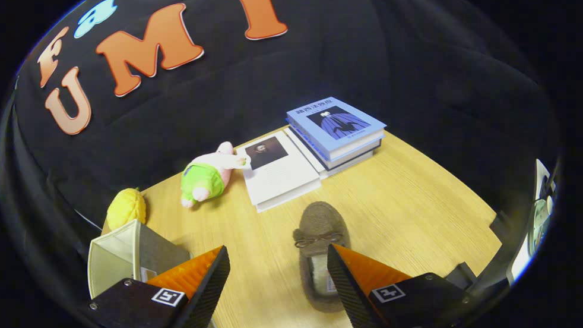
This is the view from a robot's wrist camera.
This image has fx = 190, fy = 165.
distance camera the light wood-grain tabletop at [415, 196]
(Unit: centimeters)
32.6 cm

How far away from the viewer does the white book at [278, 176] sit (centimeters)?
45.5 cm

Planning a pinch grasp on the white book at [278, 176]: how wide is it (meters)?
0.166 m

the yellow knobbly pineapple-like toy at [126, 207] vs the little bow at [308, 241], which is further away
the yellow knobbly pineapple-like toy

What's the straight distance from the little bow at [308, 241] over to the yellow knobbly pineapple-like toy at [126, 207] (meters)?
0.526 m

